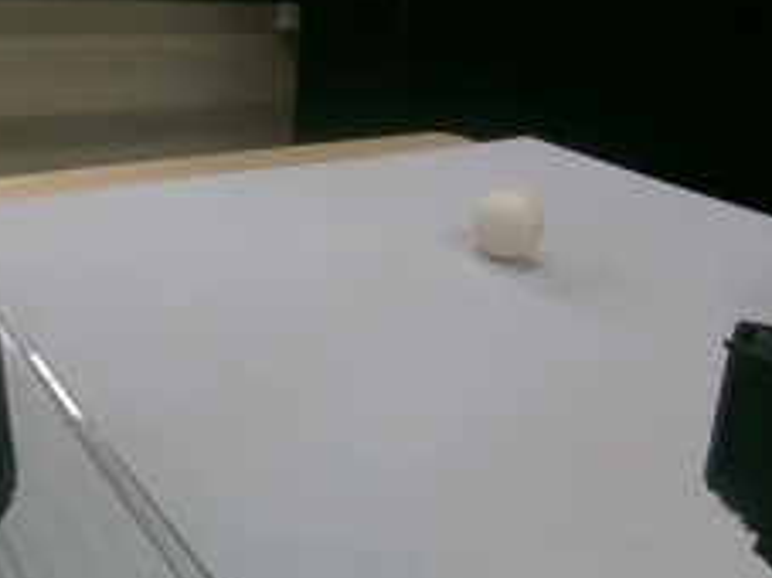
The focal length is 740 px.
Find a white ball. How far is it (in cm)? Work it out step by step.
Pixel: (508, 215)
Endpoints: (510, 192), (510, 260)
Size in pixels = 260 − 192 = 68 px
Real size ≈ 3.8 cm
Depth = focal length × real size / size in pixels = 740 × 3.8 / 68 = 41.4 cm
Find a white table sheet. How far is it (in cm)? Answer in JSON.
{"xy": [403, 416], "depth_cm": 28.1}
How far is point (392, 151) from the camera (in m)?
0.72
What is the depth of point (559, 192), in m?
0.57
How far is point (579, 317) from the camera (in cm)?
37.3
